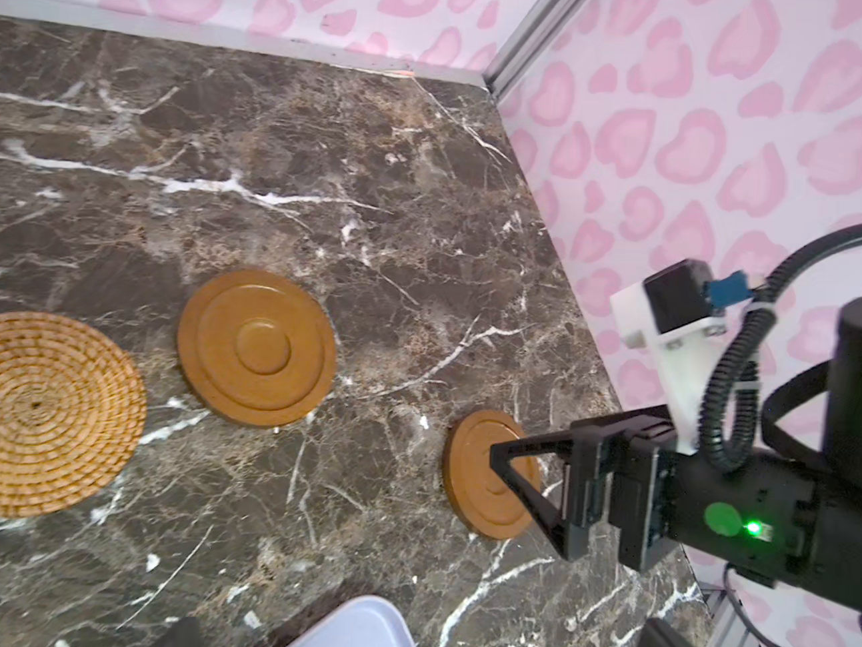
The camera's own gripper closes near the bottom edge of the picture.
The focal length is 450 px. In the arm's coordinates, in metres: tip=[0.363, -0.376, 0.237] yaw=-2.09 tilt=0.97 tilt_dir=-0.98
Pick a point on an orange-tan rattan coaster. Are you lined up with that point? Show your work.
Orange-tan rattan coaster: at (17, 405)
Where the gripper would land if it went straight down: (208, 599)
Gap right in the image ~ -0.111 m
Gap up in the image ~ 0.094 m
Image right, in the arm's axes = (cos(yaw), sin(yaw)) = (cos(-2.09), sin(-2.09)) = (-0.496, -0.868)
Image up, in the arm's axes = (-sin(yaw), cos(yaw)) = (0.868, -0.496)
Move = gap right * image right + gap up * image up = -0.111 * (-0.496, -0.868) + 0.094 * (0.868, -0.496) = (0.137, 0.050) m
New position = tip + move = (0.363, -0.376) + (0.137, 0.050) = (0.500, -0.326) m
Distance to move = sqrt(0.137**2 + 0.050**2) = 0.146 m
Lined up (within 0.02 m)? 0.146 >= 0.02, so no
